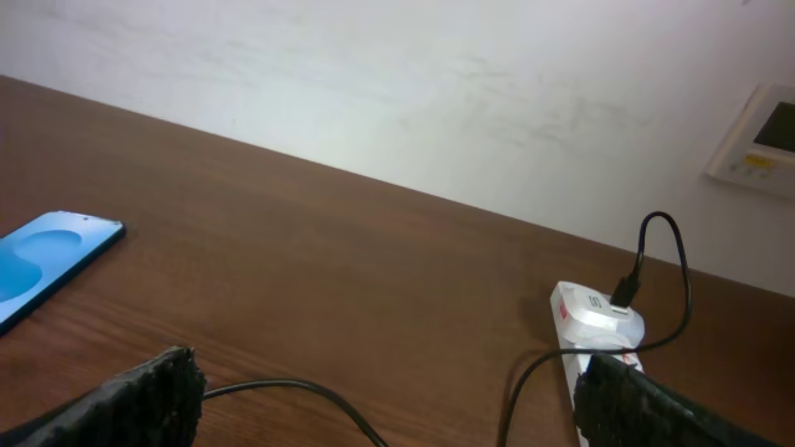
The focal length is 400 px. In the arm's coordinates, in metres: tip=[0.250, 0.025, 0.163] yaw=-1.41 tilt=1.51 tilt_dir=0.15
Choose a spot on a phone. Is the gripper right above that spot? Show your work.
Phone: pixel (47, 250)
Where the gripper would land: below the image
Offset right in the image ≈ -0.266 m
Offset up in the image ≈ 0.215 m
Image right, in the arm's axes = (cos(yaw), sin(yaw)) = (cos(-1.41), sin(-1.41)) = (0.160, -0.987)
Image up, in the arm's axes = (-sin(yaw), cos(yaw)) = (0.987, 0.160)
Move = offset right × image right + offset up × image up = -0.266 × (0.160, -0.987) + 0.215 × (0.987, 0.160) = (0.170, 0.297) m
Target = tip + move = (0.250, 0.025) + (0.170, 0.297) = (0.420, 0.322) m
Distance to move = √(0.170² + 0.297²) = 0.342 m
Lined up (within 0.02 m)? 0.342 ≥ 0.02, so no
